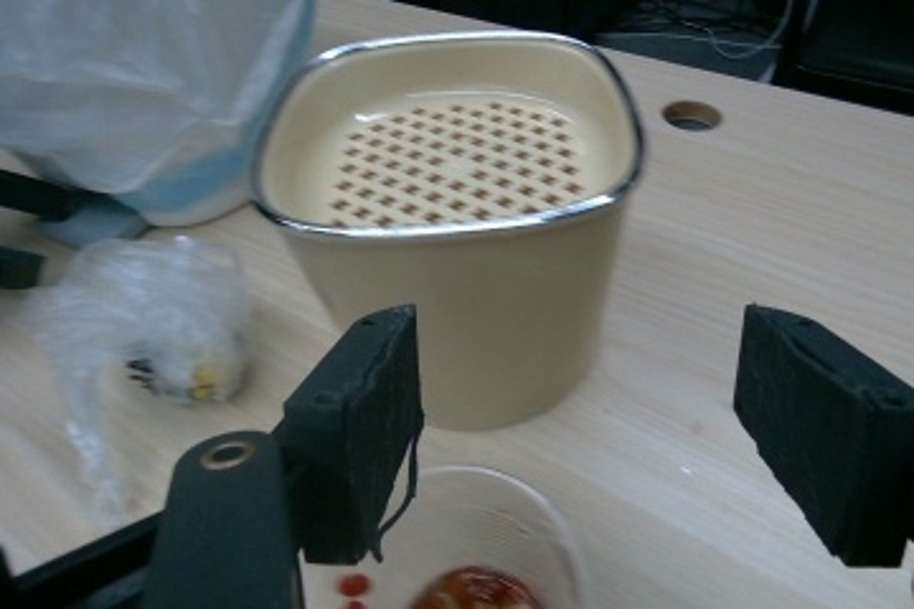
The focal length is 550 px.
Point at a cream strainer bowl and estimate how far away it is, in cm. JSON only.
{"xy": [450, 158], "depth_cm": 23.7}
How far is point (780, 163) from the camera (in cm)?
40.7
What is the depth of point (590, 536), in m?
0.231
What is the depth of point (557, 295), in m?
0.205
